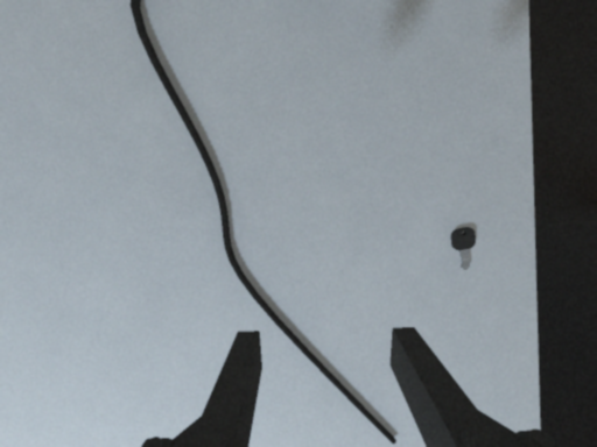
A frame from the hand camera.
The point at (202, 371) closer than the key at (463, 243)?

No

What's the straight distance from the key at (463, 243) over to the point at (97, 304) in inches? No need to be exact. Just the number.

13

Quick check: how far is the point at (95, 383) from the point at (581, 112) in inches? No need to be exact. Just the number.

68

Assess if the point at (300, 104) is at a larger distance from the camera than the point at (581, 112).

No

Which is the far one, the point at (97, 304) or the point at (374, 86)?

point at (97, 304)

